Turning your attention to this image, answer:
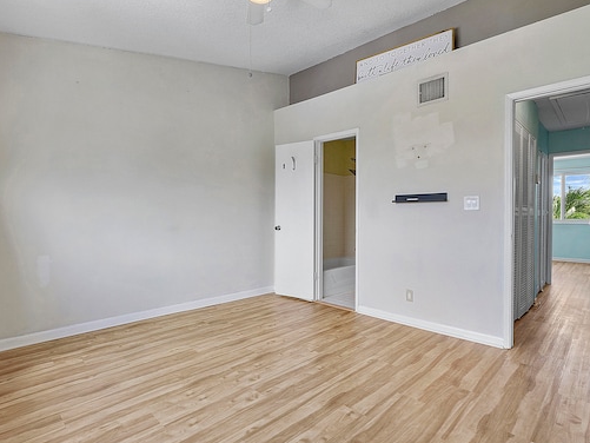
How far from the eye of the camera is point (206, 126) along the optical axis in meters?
4.18

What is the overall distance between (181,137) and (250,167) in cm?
92

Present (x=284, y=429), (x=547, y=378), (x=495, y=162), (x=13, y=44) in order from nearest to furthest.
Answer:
(x=284, y=429) < (x=547, y=378) < (x=495, y=162) < (x=13, y=44)

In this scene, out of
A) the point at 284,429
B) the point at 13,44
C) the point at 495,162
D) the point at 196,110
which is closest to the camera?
the point at 284,429

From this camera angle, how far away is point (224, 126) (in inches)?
170

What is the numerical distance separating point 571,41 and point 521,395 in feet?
7.92

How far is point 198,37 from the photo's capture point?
351 cm

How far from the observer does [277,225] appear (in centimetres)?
463

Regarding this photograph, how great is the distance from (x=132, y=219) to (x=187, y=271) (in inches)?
33.1

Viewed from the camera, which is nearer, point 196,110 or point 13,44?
point 13,44

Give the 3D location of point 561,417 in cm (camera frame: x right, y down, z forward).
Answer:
(146, 107, 177)

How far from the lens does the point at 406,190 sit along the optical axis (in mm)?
3275

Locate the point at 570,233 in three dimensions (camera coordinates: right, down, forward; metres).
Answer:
(6.34, 0.28, 7.42)

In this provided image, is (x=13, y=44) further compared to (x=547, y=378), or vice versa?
(x=13, y=44)

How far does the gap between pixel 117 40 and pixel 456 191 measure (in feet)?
11.6

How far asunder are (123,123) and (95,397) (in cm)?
261

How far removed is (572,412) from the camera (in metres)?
1.80

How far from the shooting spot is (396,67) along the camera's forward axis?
11.4ft

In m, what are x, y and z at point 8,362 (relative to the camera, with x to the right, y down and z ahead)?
(-2.26, 1.11, 2.87)

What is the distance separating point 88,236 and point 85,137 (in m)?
0.97

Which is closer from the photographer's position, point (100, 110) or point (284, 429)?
point (284, 429)

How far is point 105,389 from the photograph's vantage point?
2.33m

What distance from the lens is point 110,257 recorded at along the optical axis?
3621 mm
